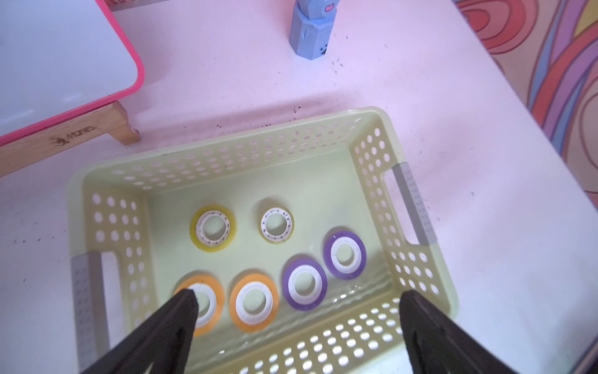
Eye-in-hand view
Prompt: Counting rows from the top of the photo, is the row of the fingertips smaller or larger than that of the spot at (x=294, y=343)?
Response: smaller

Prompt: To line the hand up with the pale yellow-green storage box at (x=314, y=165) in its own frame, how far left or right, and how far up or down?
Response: right by 2.0 centimetres and down by 2.0 centimetres

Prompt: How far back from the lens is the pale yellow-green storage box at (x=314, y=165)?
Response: 28.7 centimetres

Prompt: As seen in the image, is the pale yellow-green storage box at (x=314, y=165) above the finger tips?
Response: yes

